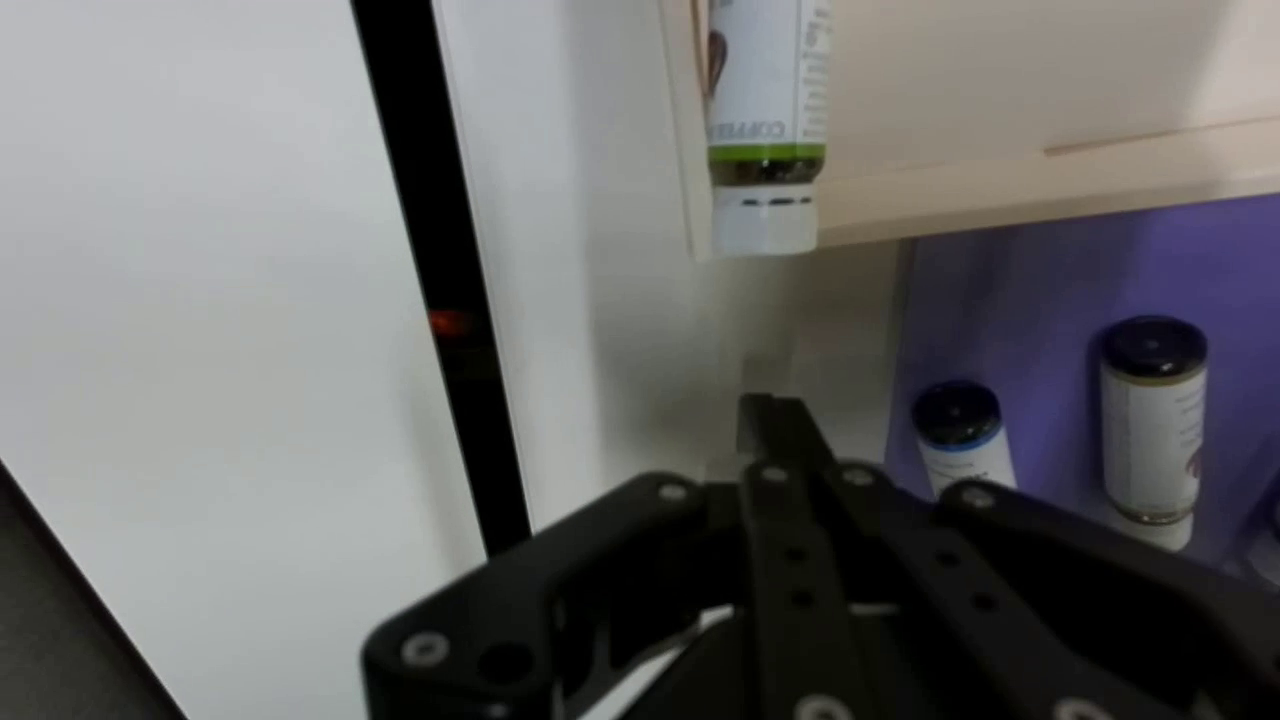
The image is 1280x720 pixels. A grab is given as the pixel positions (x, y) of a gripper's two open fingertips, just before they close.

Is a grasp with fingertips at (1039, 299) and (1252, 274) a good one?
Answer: No

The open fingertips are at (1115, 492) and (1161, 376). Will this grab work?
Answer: No

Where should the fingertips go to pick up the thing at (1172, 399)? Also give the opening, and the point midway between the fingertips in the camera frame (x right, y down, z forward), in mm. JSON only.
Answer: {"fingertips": [[1056, 453], [1221, 421]], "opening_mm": 45, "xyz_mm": [147, 22, 219]}

